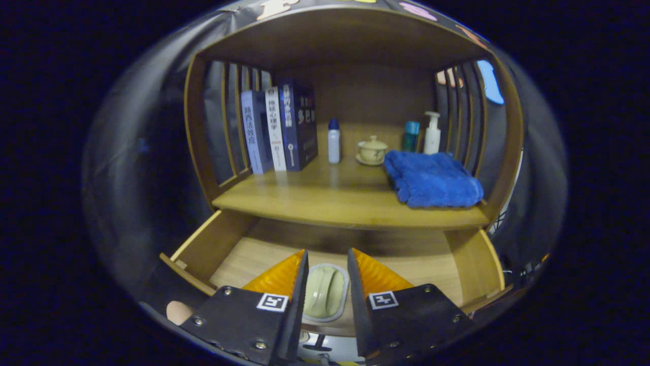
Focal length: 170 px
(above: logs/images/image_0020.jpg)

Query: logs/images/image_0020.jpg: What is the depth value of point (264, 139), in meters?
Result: 0.389 metres
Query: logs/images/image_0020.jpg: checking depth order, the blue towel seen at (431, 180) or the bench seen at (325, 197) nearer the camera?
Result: the blue towel
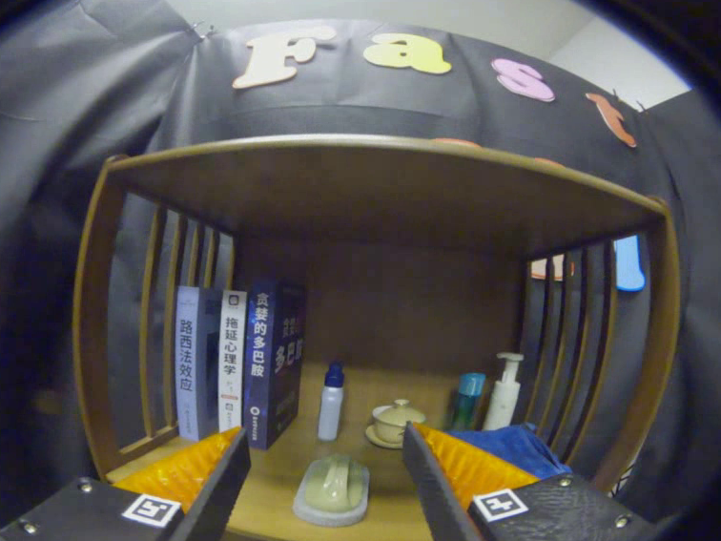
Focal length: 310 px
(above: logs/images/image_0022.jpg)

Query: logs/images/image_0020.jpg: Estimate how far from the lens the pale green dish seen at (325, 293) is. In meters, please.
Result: 0.192 metres
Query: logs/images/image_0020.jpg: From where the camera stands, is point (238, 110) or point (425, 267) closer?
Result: point (425, 267)
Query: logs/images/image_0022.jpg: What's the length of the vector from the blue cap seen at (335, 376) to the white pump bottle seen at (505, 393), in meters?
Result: 0.277 metres
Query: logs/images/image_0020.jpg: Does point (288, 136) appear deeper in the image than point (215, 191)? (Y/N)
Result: Y
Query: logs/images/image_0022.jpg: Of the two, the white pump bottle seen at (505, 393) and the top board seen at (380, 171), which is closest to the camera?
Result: the top board
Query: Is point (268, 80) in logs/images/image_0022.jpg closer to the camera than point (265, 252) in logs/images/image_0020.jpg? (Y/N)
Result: N
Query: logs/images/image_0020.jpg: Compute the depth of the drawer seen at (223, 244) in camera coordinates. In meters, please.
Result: 0.285 metres
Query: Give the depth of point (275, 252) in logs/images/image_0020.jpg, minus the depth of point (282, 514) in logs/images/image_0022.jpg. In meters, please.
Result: 0.102 metres
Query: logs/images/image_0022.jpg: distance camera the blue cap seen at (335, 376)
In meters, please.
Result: 0.439 metres
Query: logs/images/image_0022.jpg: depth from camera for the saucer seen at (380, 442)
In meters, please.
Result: 0.403 metres
